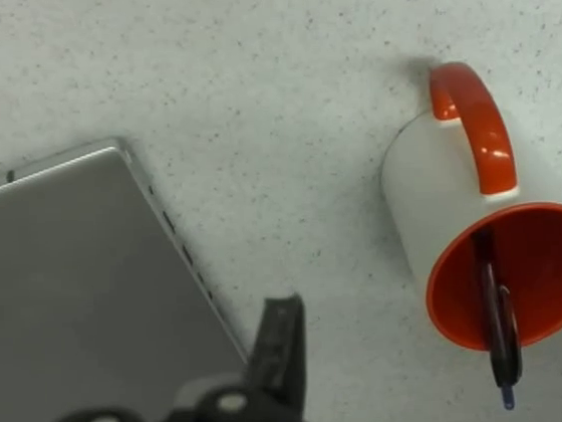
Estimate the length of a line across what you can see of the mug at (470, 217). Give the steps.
True size ≈ 12.5 cm
Edges: (402, 130), (558, 329)
Size in the image = sqrt((558 - 402)^2 + (329 - 130)^2) = 253 px
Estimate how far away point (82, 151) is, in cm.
34.3
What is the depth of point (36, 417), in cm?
43.6
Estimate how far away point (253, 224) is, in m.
0.406
